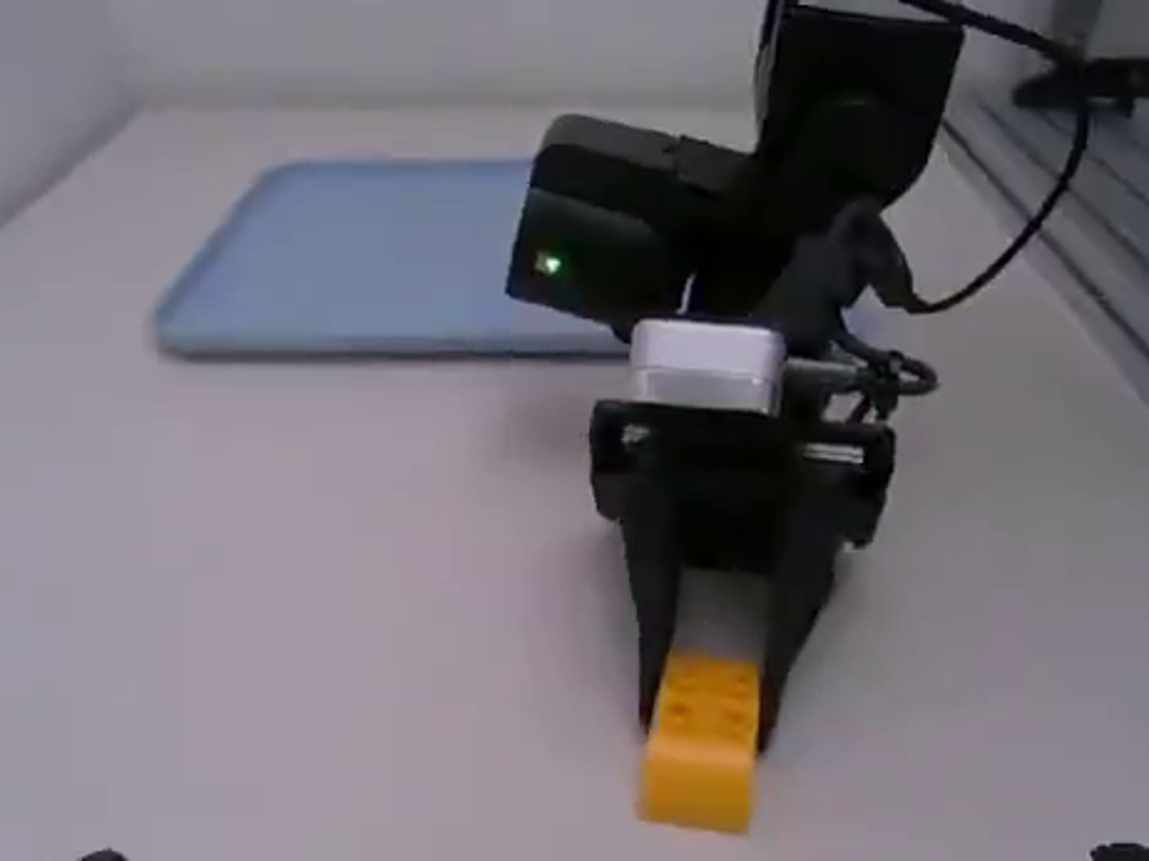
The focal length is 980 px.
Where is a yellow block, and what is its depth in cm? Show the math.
Location: (697, 780)
Edge pixels: (692, 824), (711, 661)
Size in pixels = √((711 - 692)² + (824 - 661)²) = 164 px
Real size ≈ 5.1 cm
Distance from the camera = focal length · real size / size in pixels = 980 · 5.1 / 164 = 30.5 cm
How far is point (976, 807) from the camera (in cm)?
29.6
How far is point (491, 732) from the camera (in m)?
0.316
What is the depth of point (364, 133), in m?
0.775
